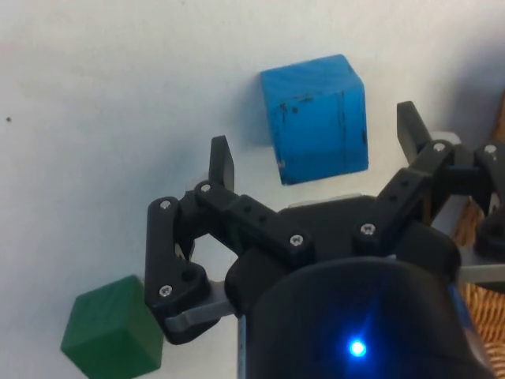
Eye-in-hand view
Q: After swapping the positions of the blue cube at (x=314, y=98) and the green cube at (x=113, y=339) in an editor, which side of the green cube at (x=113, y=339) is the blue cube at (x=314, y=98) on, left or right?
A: Left
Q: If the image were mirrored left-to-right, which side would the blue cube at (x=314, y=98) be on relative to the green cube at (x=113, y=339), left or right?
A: Left
